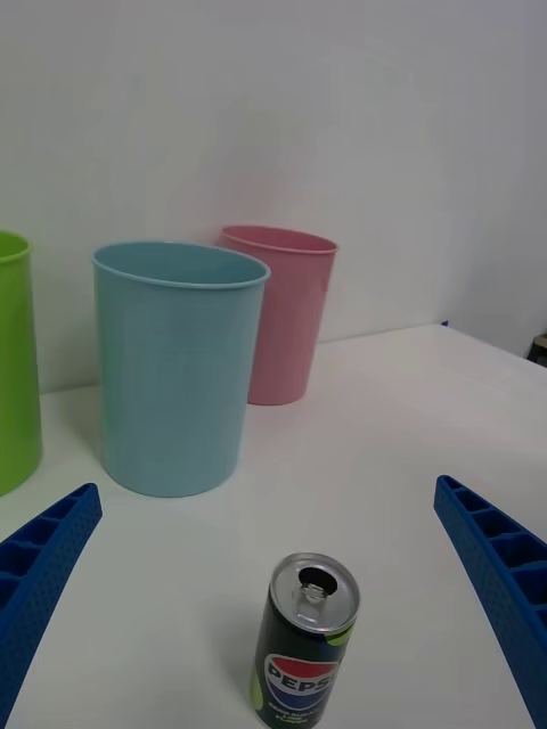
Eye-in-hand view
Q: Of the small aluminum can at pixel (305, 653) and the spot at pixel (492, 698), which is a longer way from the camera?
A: I'd go with the spot at pixel (492, 698).
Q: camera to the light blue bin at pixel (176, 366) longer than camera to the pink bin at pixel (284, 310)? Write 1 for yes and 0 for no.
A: 0
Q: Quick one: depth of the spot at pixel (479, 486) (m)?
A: 0.529 m or so.
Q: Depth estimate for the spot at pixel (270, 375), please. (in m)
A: That's 0.615 m.
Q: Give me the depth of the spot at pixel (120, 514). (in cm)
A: Its depth is about 42.0 cm.
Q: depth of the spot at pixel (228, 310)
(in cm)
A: 37.7 cm.
